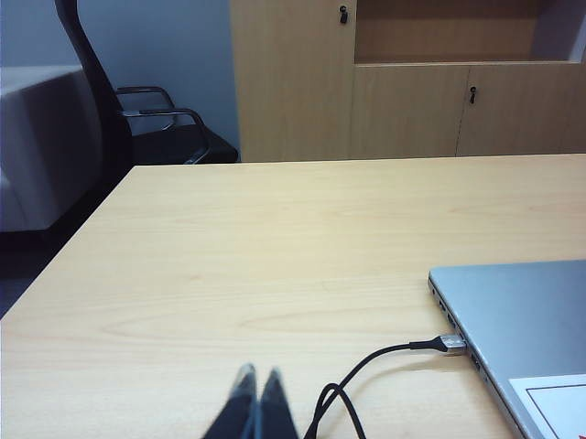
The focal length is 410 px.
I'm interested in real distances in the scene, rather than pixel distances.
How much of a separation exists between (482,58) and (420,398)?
7.407 ft

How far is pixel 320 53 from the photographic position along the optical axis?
5.783 feet

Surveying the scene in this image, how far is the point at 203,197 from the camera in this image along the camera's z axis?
1.971 feet

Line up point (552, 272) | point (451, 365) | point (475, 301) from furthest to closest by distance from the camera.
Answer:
point (552, 272) → point (475, 301) → point (451, 365)

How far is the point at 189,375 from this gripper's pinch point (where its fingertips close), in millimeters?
234

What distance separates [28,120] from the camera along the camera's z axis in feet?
5.280

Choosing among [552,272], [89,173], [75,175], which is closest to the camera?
[552,272]

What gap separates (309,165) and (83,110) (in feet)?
5.913

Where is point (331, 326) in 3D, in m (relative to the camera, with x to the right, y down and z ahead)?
(0.026, 0.089, 0.349)

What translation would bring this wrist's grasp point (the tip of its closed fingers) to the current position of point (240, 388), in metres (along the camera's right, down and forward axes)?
(-0.033, 0.080, 0.198)

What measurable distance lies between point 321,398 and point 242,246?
8.94 inches

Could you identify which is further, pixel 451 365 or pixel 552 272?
pixel 552 272

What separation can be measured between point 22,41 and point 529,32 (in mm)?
2630

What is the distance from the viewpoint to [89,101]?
2133 millimetres

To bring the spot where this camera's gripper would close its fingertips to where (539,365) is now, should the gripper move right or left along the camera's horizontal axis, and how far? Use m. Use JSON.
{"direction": "right", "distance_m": 0.170}

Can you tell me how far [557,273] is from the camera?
37.7 cm

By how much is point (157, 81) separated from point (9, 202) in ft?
3.139

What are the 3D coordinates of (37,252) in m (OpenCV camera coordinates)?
(-1.176, 0.144, 1.871)

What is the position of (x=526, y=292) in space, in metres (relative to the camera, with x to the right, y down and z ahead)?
(0.191, 0.060, 0.352)

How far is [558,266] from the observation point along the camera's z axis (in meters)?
0.386

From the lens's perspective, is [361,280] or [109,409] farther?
[361,280]

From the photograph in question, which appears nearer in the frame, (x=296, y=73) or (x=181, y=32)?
(x=296, y=73)

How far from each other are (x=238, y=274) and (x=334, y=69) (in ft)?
5.131

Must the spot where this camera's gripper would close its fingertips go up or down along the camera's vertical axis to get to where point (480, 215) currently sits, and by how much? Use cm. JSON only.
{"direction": "up", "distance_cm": 4.5}

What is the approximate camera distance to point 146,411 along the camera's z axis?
0.278 metres

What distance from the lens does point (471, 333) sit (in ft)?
1.012

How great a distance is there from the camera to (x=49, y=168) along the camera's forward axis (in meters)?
1.753
